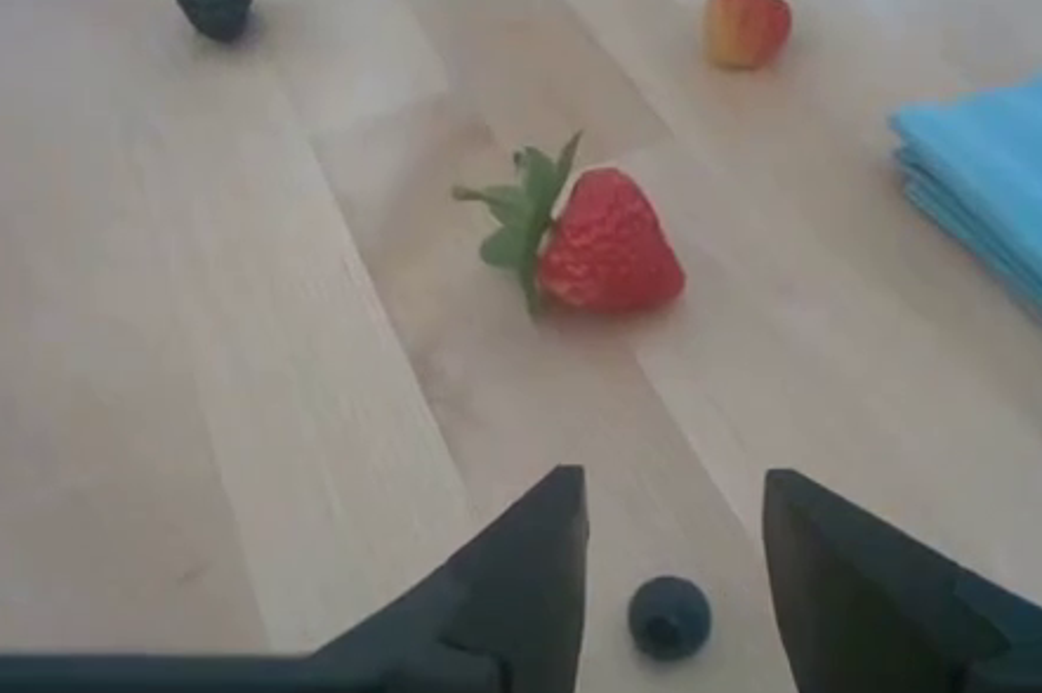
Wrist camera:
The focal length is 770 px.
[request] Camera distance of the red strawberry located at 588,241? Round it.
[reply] Approximately 6 in
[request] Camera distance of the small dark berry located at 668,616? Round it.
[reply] Approximately 5 in
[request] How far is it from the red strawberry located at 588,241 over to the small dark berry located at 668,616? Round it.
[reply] Approximately 3 in
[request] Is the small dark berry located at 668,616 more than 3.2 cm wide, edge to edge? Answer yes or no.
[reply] No
